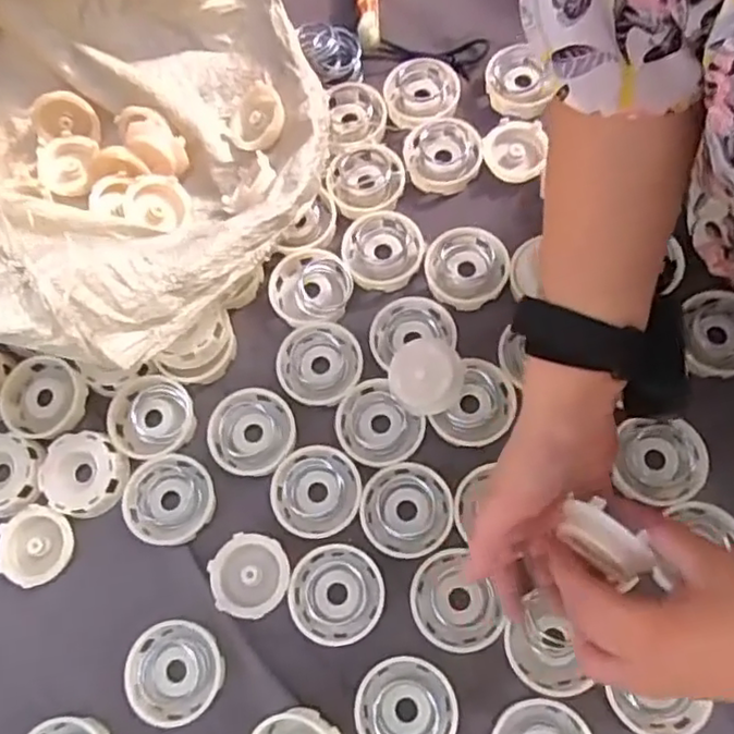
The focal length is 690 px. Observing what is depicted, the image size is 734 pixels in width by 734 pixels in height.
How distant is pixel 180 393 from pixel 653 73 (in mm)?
364

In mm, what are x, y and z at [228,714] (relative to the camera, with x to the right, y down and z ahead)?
(-90, 225, 444)

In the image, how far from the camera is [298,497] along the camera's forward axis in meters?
0.481

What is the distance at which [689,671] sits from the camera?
0.319 meters

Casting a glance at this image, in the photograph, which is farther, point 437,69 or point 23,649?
point 437,69

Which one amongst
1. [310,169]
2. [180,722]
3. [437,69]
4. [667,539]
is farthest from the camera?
[437,69]

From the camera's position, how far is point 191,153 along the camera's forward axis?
1.825 ft

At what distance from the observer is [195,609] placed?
47.0 centimetres

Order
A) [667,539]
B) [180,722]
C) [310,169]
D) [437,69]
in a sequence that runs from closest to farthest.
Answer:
[667,539] → [180,722] → [310,169] → [437,69]

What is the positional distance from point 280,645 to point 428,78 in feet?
1.481

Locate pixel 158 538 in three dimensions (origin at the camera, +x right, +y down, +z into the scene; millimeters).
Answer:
(-143, 118, 473)

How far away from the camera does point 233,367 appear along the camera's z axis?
1.721 ft

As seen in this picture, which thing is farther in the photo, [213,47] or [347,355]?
[213,47]

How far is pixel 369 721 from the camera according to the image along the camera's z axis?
1.436ft

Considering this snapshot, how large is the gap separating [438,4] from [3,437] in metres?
0.497

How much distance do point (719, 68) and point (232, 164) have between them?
36.7 centimetres

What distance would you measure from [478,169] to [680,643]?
1.213 ft

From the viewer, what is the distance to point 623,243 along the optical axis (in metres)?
0.339

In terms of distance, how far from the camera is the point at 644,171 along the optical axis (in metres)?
0.329

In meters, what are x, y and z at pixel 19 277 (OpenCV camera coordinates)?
(-0.188, -0.048, 0.371)

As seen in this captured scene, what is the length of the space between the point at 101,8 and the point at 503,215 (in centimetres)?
35.9

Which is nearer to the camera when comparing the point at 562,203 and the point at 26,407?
the point at 562,203

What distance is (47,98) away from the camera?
54.0 cm
